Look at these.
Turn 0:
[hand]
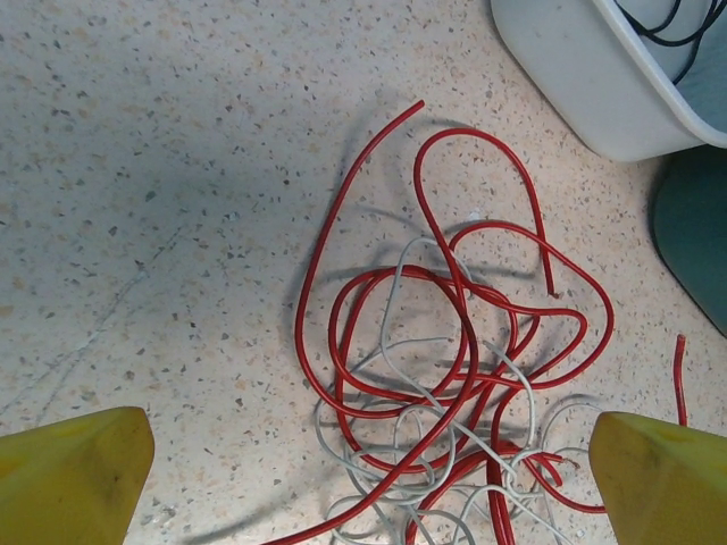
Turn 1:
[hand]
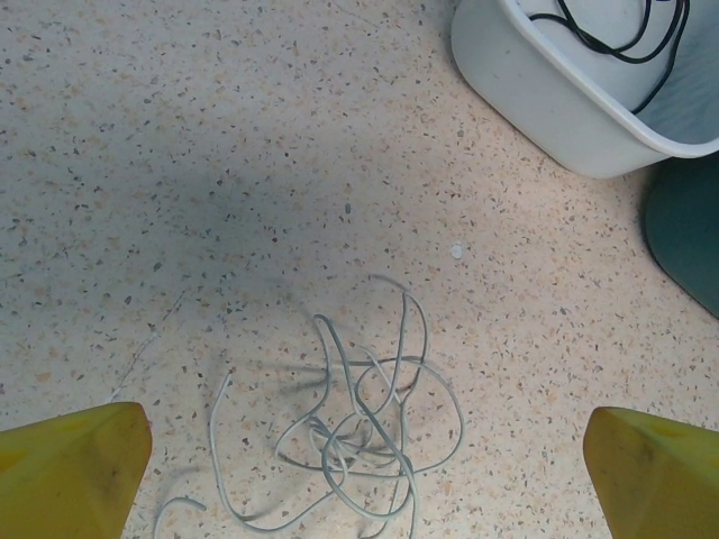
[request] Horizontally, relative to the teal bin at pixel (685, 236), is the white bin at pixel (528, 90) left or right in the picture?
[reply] left
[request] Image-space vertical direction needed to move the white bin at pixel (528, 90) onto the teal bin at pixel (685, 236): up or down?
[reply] down
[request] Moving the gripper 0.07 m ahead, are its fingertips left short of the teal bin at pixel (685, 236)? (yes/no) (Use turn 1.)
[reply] yes
